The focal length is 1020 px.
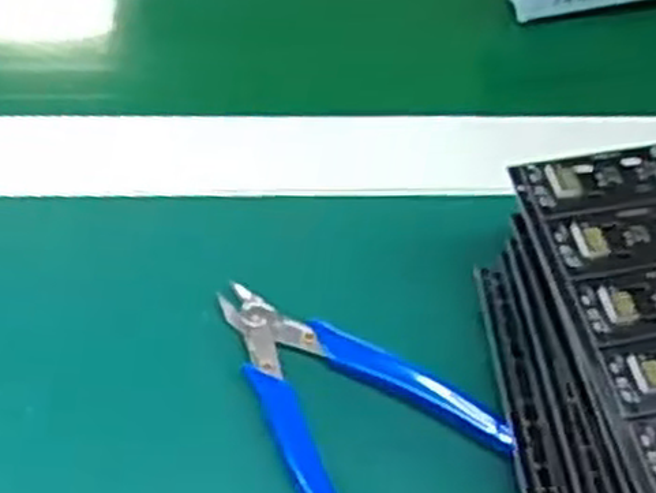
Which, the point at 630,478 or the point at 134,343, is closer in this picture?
the point at 630,478

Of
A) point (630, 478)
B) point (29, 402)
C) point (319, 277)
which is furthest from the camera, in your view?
point (319, 277)

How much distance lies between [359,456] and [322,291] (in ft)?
0.254

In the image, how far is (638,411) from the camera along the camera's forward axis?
0.321m

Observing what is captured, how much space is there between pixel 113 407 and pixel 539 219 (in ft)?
0.546

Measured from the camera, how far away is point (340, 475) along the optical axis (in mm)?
361

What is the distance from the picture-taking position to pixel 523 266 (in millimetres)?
366

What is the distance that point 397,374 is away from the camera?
382 millimetres

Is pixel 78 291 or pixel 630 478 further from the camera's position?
pixel 78 291

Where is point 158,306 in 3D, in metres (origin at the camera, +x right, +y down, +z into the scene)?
(-0.066, 0.023, 0.391)

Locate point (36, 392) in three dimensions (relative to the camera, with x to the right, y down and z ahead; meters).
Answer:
(-0.109, 0.055, 0.372)

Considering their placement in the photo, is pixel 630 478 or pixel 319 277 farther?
pixel 319 277

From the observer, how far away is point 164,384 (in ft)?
1.230

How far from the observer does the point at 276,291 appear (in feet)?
1.356

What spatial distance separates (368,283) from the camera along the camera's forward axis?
414 mm

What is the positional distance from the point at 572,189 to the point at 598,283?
0.037 meters

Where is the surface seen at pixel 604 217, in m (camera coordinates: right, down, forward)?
(0.094, -0.009, 0.362)

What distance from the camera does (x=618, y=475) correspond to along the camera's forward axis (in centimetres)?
32.1

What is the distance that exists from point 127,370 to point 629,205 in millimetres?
189

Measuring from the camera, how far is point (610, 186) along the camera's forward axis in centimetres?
37.1

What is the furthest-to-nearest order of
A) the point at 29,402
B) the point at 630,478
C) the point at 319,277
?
the point at 319,277 > the point at 29,402 > the point at 630,478

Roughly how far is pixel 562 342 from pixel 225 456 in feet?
0.403

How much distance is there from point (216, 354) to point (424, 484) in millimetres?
90
